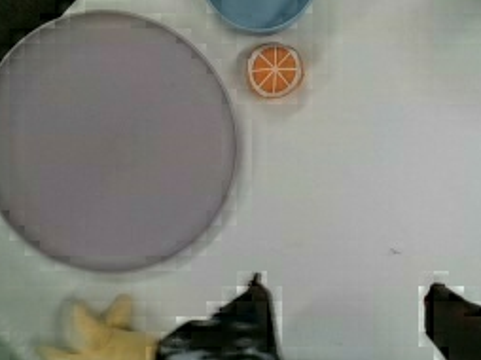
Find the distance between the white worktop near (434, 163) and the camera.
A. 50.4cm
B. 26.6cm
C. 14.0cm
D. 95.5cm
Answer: A
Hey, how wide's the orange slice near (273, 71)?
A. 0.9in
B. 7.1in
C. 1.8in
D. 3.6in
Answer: C
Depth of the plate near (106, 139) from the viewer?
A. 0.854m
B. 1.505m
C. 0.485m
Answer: C
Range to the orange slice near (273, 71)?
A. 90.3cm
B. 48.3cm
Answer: B
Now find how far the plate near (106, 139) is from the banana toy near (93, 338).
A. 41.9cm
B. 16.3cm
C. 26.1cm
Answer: B
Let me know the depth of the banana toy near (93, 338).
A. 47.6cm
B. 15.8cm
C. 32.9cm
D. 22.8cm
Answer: A
